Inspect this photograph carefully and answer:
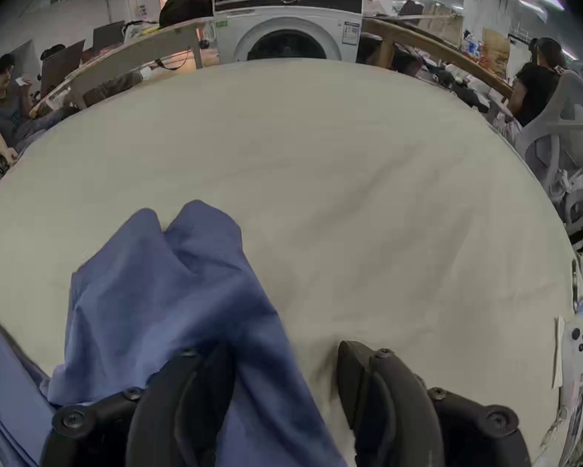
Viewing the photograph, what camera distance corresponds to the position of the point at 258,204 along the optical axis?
151mm

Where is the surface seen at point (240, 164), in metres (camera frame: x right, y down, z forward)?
(-0.044, -0.060, 0.176)

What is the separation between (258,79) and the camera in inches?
13.29

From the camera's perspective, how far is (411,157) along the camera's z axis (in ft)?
0.651

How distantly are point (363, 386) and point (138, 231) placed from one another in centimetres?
14.1

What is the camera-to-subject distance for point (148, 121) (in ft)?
0.828

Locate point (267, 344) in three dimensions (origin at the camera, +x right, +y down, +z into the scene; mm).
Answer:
(-11, 53, 91)

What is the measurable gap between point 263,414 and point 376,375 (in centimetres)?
6.0

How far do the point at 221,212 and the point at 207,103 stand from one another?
0.823 feet

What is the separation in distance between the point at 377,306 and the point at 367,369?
1.92 inches

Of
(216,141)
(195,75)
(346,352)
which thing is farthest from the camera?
(195,75)

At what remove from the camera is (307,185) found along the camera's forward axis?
163 millimetres

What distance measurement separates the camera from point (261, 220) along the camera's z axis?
0.467ft

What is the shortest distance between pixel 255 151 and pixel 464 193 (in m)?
0.221

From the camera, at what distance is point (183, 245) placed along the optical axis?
11.0 centimetres

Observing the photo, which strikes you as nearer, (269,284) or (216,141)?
(269,284)

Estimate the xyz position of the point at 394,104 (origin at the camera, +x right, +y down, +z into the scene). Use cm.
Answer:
(17.4, -22.1, 29.3)

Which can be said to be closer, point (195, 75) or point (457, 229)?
point (457, 229)

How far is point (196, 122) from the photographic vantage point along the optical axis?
0.229 metres

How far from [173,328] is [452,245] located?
0.650ft

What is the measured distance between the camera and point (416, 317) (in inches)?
4.23

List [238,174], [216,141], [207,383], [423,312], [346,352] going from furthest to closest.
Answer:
[216,141] > [238,174] > [423,312] > [346,352] > [207,383]

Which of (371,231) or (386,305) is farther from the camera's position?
(371,231)
